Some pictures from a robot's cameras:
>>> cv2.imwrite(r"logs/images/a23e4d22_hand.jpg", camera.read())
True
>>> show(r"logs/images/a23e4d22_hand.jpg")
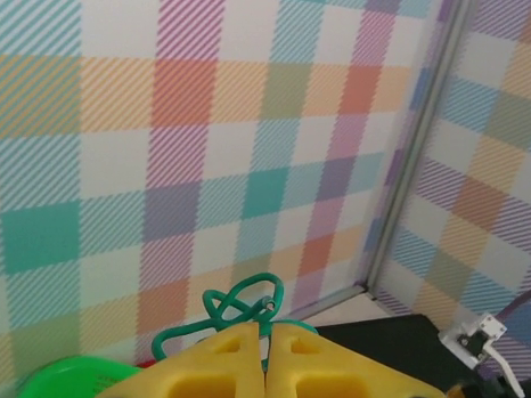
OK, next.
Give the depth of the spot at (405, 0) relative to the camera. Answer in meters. 0.752
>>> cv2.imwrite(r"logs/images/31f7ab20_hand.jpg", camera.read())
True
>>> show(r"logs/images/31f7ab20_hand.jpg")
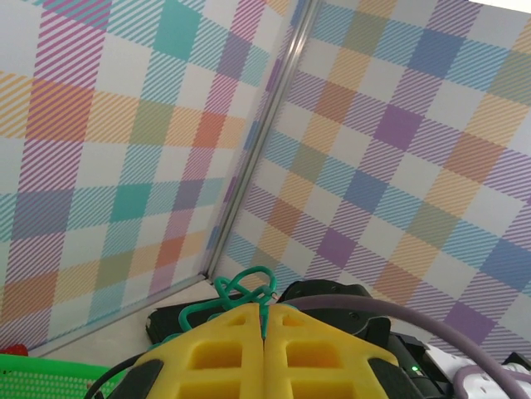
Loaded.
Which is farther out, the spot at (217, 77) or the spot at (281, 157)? spot at (281, 157)
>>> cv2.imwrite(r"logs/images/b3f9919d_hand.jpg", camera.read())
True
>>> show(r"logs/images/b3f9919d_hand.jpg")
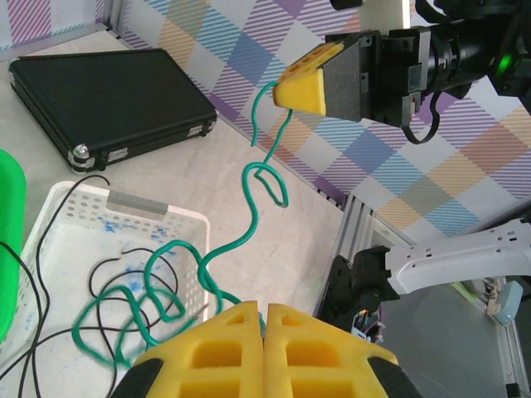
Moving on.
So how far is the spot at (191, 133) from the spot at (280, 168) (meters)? 0.230
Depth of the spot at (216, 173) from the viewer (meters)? 0.663
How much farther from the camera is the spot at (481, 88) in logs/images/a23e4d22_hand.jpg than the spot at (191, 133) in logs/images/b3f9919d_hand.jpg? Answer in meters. 0.203
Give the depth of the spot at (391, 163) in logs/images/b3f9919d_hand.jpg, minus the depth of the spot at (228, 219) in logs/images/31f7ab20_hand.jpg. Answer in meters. -0.273
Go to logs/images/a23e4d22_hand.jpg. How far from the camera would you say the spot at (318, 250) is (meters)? 0.941
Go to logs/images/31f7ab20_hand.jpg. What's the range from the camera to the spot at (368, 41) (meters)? 0.796
